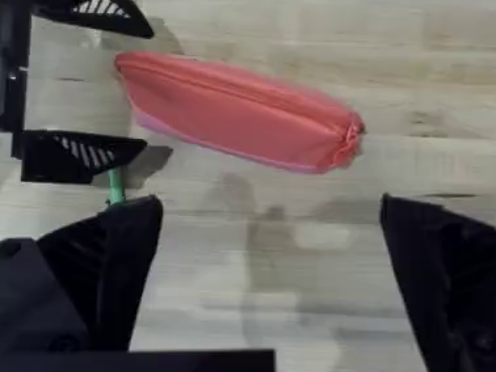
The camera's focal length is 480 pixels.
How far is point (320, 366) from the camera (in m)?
0.460
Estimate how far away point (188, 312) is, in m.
0.470
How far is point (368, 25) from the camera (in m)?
0.500
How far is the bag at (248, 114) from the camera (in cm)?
42.2
